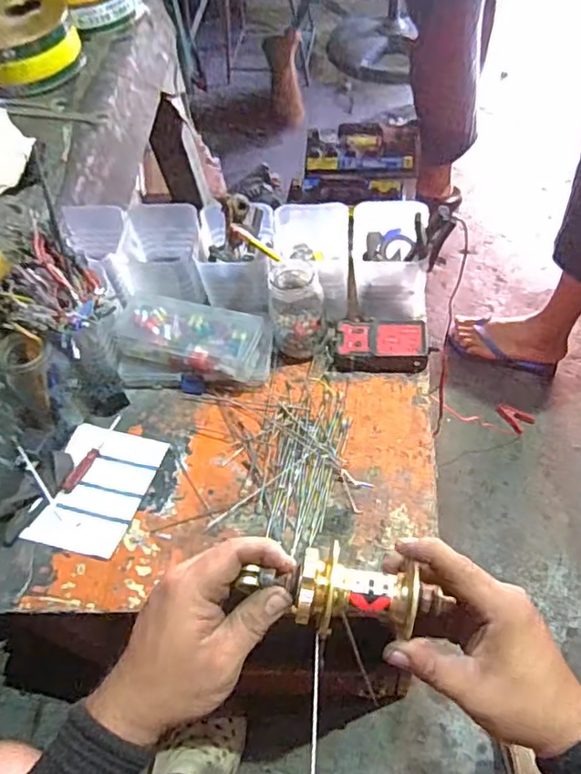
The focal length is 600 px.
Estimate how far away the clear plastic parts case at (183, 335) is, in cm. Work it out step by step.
Opposite edges: (114, 325), (270, 356)
Real size ~ 18.4 cm
Size in pixels = sqrt((270 - 114)**2 + (356 - 325)**2) = 159 px
Distance = focal length * real size / size in pixels = 600 * 18.4 / 159 = 69.4 cm
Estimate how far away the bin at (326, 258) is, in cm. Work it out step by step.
Opposite edges: (329, 203), (329, 322)
Real size ~ 14.4 cm
Size in pixels = 322 - 203 = 119 px
Distance = focal length * real size / size in pixels = 600 * 14.4 / 119 = 72.6 cm
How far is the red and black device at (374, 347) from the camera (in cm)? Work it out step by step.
Opposite edges: (332, 347), (428, 347)
Real size ~ 11.2 cm
Size in pixels = 428 - 332 = 96 px
Distance = focal length * real size / size in pixels = 600 * 11.2 / 96 = 70.0 cm
